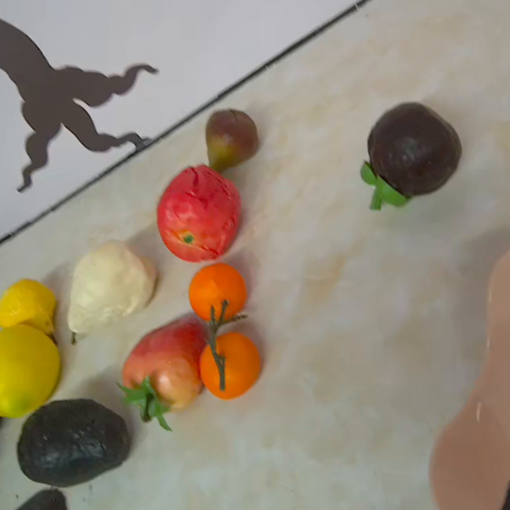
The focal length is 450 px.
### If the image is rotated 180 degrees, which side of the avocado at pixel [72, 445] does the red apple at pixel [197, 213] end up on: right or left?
Left.

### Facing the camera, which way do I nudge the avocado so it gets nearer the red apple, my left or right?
Left.

